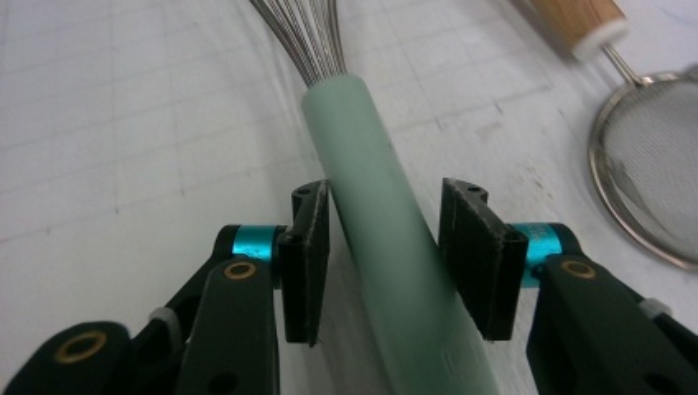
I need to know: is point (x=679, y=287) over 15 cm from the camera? No
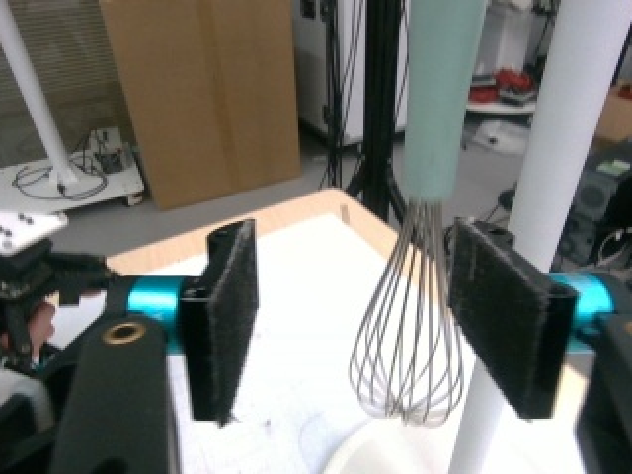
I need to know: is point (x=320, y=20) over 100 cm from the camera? Yes
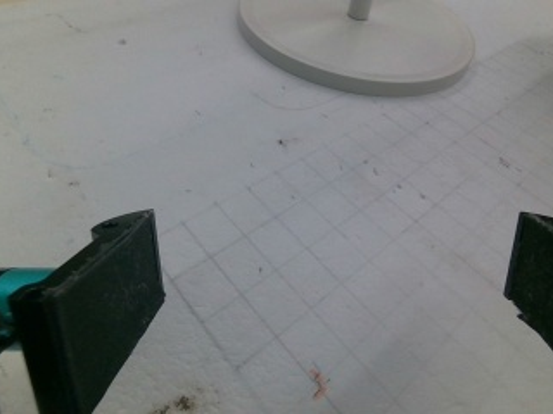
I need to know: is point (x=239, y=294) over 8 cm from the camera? Yes
